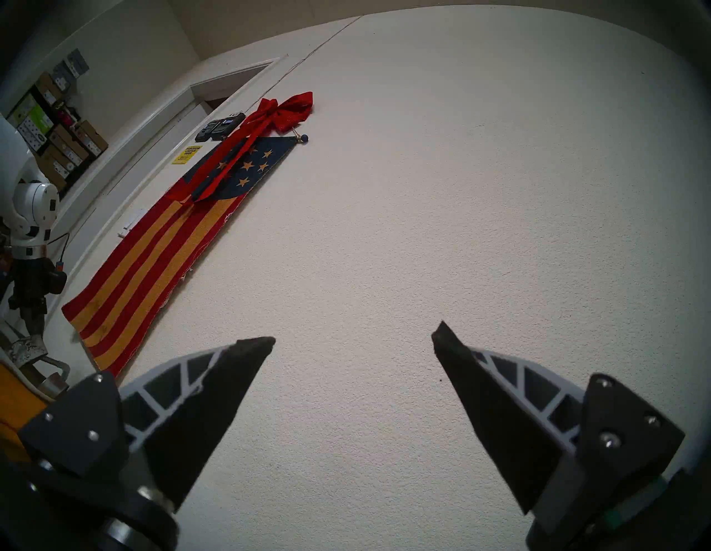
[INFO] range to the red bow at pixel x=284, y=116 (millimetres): 791
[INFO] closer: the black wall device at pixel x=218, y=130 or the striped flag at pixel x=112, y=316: striped flag
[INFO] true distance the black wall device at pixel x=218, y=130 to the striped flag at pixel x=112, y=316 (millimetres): 710
